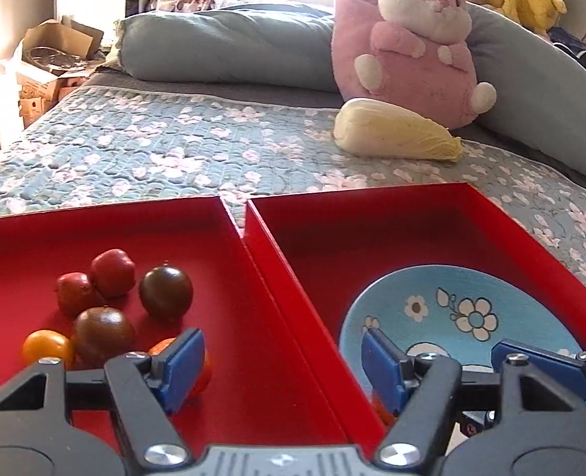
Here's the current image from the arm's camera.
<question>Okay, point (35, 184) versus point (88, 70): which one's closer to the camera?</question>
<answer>Looks like point (35, 184).</answer>
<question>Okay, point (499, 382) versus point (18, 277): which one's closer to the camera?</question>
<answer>Looks like point (499, 382).</answer>
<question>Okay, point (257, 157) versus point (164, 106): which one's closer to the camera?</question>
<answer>Looks like point (257, 157).</answer>
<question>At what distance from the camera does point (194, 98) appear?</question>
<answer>Estimated at 25.9 inches.</answer>
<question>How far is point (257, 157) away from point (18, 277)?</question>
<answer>Around 12.8 inches, point to point.</answer>
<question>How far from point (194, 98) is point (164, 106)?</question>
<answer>2.5 inches or so.</answer>
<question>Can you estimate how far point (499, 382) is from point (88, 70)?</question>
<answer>Roughly 80.9 inches.</answer>
